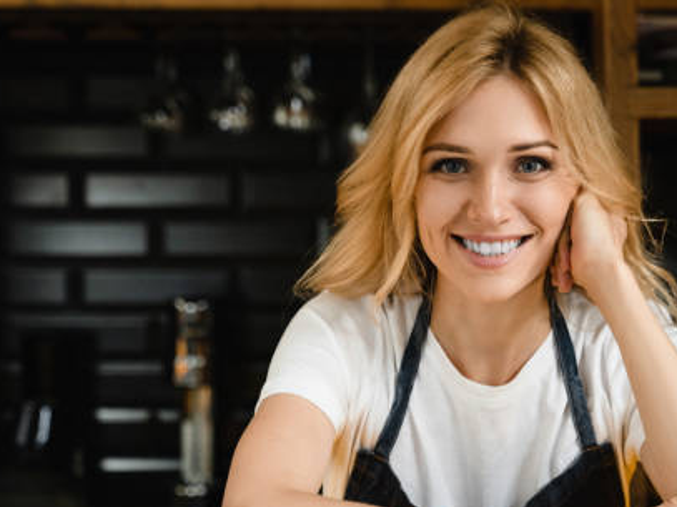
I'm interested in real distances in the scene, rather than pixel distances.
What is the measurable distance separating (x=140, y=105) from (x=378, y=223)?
165 cm

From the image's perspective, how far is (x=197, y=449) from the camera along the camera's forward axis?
270cm

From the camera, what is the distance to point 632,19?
76.1 inches

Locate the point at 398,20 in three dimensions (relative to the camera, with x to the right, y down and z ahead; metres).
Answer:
(0.12, -0.48, 2.21)

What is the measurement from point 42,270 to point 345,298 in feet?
5.86

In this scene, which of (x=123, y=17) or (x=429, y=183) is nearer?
(x=429, y=183)

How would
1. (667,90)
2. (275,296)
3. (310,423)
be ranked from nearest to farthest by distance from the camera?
(310,423) < (667,90) < (275,296)

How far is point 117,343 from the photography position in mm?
3110

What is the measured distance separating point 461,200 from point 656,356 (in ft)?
1.07

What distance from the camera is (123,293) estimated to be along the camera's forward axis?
311cm

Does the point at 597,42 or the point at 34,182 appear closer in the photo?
the point at 597,42

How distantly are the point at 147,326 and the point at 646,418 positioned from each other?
2.01m

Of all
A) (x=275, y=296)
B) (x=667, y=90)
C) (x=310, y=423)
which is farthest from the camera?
(x=275, y=296)

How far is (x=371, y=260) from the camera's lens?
158 cm

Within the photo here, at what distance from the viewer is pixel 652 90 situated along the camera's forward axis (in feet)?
6.39

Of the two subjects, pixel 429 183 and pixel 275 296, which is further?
pixel 275 296

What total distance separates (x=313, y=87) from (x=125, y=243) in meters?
0.73

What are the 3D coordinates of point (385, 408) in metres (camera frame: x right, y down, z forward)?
(0.07, 0.22, 1.50)

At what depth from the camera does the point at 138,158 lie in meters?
3.10

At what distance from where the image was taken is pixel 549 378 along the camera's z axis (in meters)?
1.49

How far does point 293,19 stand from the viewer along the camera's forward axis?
2.22m

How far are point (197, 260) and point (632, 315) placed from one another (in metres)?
1.90

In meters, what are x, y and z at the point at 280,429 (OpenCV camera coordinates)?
(-0.07, 0.22, 1.30)
